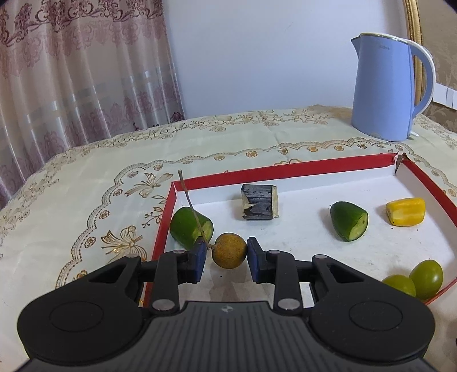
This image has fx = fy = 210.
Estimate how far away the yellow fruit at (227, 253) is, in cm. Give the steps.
True size ≈ 2.4 cm
Endpoints: (221, 267), (237, 235)
Size in pixels = sqrt((237 - 221)^2 + (267 - 235)^2) = 36 px
Depth = focal length * true size / size in pixels = 210 * 2.4 / 36 = 14.0 cm
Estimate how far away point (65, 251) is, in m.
0.206
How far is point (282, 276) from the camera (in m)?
0.077
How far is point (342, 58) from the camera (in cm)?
78.8
